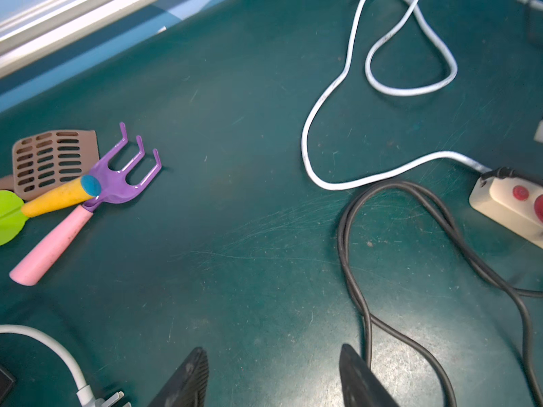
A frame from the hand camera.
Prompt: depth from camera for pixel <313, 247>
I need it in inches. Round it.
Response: roughly 11in

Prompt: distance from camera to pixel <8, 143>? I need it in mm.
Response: roughly 311mm

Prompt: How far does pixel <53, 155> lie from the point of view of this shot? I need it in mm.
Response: roughly 288mm

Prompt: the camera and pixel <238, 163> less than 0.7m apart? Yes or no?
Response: yes

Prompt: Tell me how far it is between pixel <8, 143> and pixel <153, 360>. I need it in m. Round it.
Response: roughly 0.33m

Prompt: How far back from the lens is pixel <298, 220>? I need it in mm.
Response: roughly 279mm

